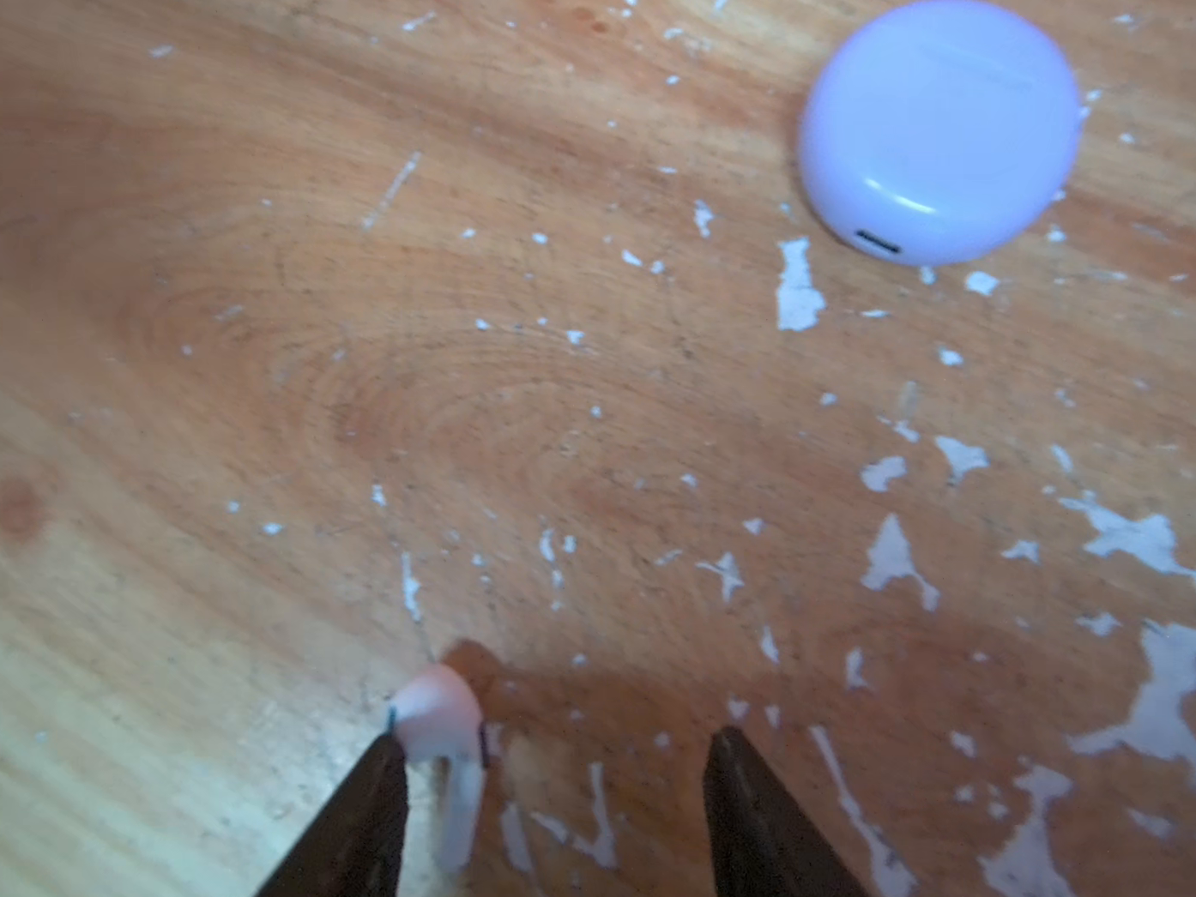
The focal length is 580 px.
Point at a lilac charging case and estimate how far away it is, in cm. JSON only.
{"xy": [942, 117], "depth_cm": 10.7}
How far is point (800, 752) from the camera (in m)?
0.106
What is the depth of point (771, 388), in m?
0.119
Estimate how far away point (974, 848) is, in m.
0.101
